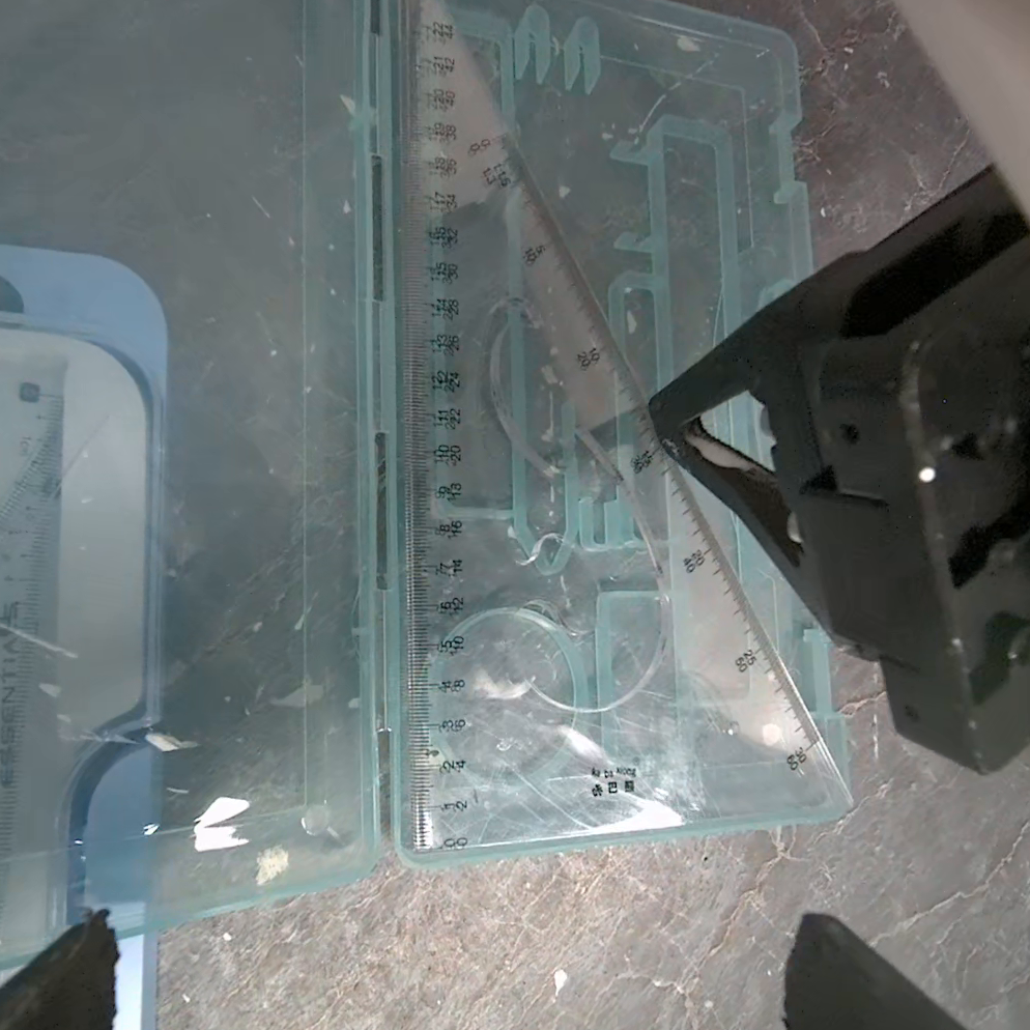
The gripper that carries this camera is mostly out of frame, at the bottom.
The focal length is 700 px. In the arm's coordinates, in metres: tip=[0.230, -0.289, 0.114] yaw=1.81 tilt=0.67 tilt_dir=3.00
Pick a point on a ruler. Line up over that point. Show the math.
Ruler: at (603, 708)
Where the gripper would land: (351, 829)
Gap right in the image ≈ 0.077 m
Gap up in the image ≈ 0.029 m
Image right, in the arm's axes = (cos(yaw), sin(yaw)) = (cos(1.81), sin(1.81)) = (-0.237, 0.972)
Image up, in the arm's axes = (-sin(yaw), cos(yaw)) = (-0.972, -0.237)
Move = gap right × image right + gap up × image up = 0.077 × (-0.237, 0.972) + 0.029 × (-0.972, -0.237) = (-0.046, 0.068) m
Target = tip + move = (0.230, -0.289) + (-0.046, 0.068) = (0.184, -0.221) m
Length of the move = √((-0.046)² + 0.068²) = 0.082 m
Lined up before moving (within 0.02 m)? 0.082 ≥ 0.02, so no
